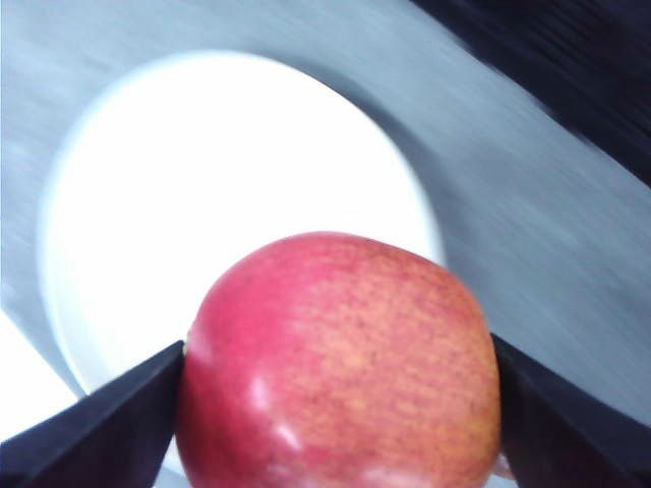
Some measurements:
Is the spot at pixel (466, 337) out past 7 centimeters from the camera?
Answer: yes
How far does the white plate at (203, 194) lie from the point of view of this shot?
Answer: It's roughly 23.9 centimeters from the lens.
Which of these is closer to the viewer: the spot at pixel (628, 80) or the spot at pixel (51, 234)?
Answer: The closer one is the spot at pixel (628, 80).
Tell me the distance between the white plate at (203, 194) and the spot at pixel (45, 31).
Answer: I'd say 13.4 centimeters.
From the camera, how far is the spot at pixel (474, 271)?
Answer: Looks like 22.0 centimeters.
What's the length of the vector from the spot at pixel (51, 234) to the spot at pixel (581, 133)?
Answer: I'd say 26.0 centimeters.
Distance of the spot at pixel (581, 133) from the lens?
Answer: About 20.9 centimeters from the camera.
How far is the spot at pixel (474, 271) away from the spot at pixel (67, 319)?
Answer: Roughly 20.6 centimeters in a straight line.
